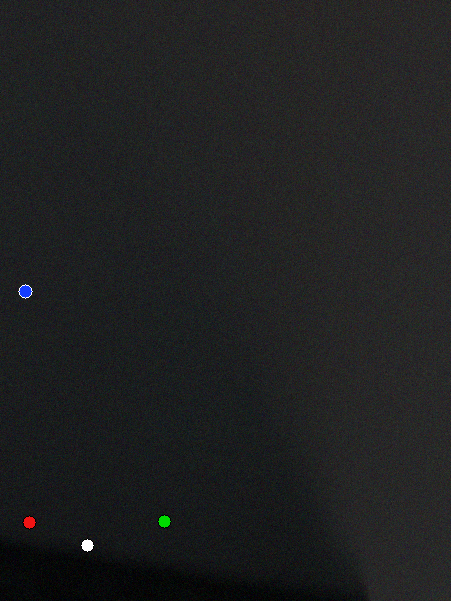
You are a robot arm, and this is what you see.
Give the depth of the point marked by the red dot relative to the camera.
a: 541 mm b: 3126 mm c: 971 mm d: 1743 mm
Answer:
a
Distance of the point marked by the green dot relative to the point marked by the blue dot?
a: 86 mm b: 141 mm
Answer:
b
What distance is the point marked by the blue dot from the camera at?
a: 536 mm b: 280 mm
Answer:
a
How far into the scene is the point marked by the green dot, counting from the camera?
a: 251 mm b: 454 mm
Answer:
b
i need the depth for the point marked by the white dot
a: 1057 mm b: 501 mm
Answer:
b
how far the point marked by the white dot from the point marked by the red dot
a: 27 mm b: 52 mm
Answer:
b
